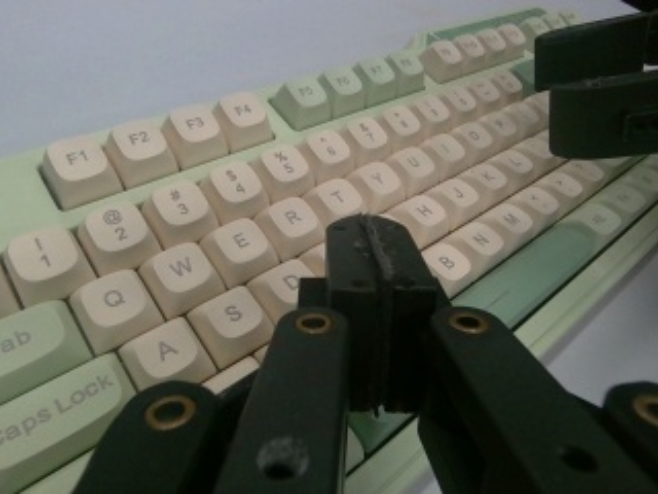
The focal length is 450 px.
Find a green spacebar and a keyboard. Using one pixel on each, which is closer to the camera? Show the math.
Green spacebar: pixel (521, 283), depth: about 14.3 cm
Keyboard: pixel (91, 283), depth: about 11.0 cm
Compare the depths: 11.0 < 14.3
Answer: keyboard
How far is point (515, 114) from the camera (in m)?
0.201
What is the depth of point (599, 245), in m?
0.164
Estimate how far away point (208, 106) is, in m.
0.156
